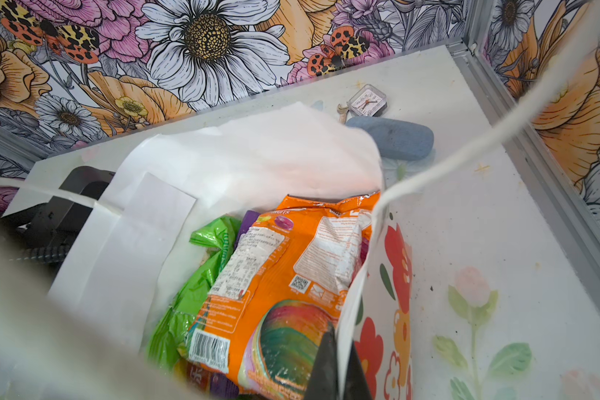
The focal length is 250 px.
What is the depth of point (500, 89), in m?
0.499
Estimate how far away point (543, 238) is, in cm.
32.6
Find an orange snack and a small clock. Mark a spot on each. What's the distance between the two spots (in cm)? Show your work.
Orange snack: at (278, 291), depth ≈ 16.5 cm
Small clock: at (369, 102), depth ≈ 47.5 cm
Gap across the image ≈ 25.9 cm
Depth gap = 47.5 - 16.5 = 31.0 cm
Distance = √(gap across the image² + depth gap²) = √(25.9² + 31.0²) = 40.4 cm
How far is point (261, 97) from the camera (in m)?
0.599
